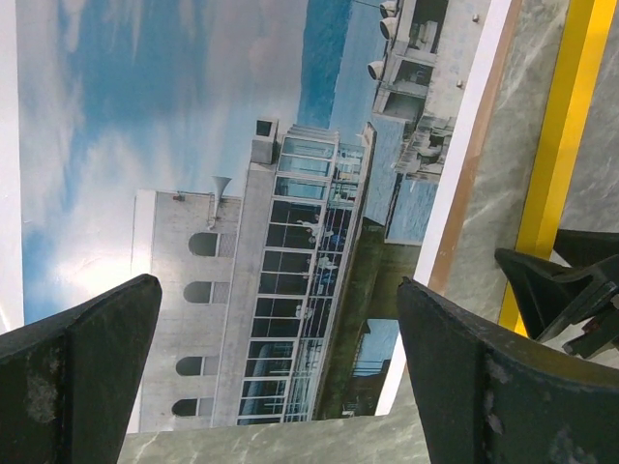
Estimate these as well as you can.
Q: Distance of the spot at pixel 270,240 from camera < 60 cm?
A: Yes.
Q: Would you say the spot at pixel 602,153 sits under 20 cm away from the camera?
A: No.
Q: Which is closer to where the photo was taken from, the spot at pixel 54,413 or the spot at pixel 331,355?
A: The spot at pixel 54,413.
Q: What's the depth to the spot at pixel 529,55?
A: Approximately 31.0 cm.
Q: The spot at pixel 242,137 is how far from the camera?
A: Approximately 25.6 cm.
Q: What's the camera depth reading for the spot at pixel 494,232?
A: Approximately 35.5 cm.
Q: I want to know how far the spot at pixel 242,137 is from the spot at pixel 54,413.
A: Approximately 19.8 cm.
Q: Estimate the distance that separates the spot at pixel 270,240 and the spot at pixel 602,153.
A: Approximately 29.7 cm.
